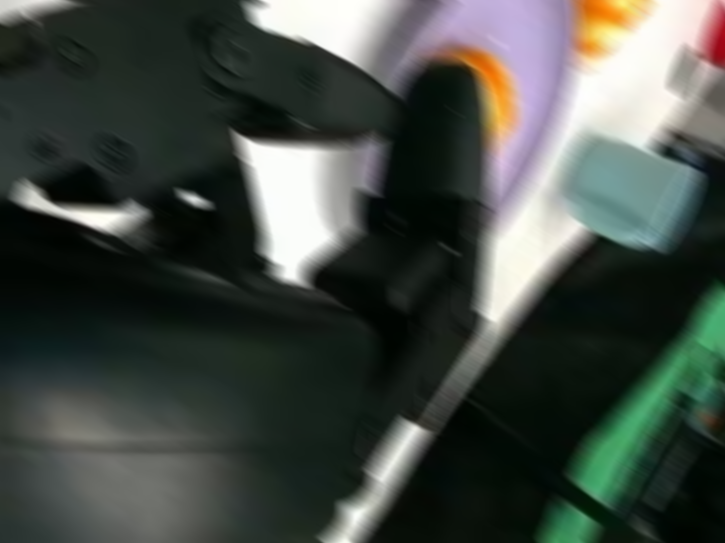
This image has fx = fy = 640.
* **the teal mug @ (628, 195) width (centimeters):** 11.3
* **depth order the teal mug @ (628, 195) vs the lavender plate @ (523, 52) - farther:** teal mug
